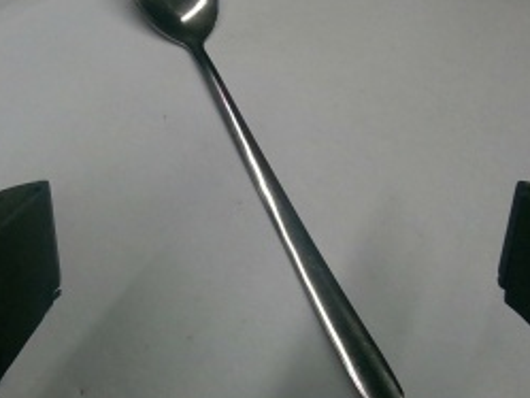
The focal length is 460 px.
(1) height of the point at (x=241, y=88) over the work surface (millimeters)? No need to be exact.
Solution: 0
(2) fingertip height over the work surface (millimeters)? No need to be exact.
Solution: 26
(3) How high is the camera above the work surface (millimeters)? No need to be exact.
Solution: 120
